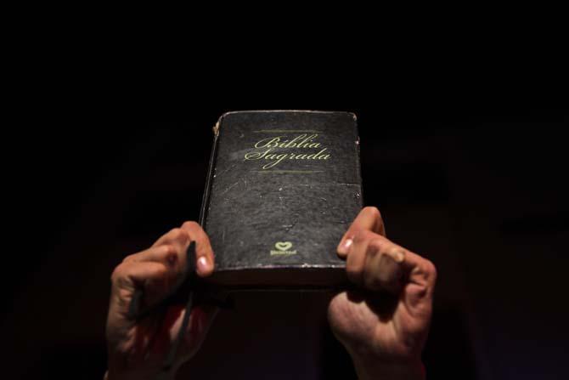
### For my lab report, what is the width of the worn book cover? A rough figure will do. Spell it out.
fifteen centimetres

### camera to the worn book cover distance pls
A rough figure will do. Spell it out.
seventy-three centimetres

